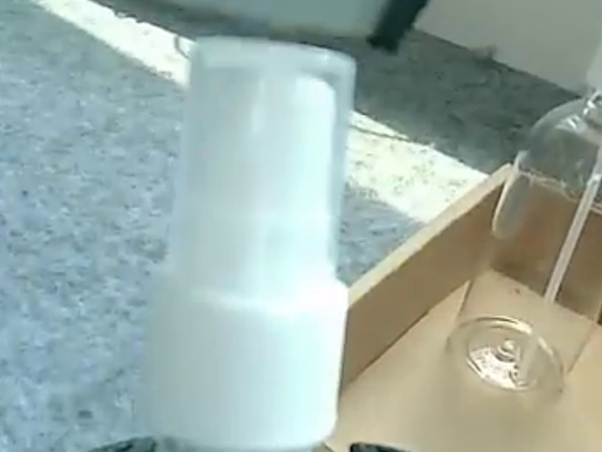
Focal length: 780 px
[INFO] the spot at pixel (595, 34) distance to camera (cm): 42
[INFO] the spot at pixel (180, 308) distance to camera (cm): 8
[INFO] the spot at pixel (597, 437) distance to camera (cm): 25
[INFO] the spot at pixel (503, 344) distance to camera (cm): 25
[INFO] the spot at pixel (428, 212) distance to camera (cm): 34
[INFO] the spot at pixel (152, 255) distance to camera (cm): 29
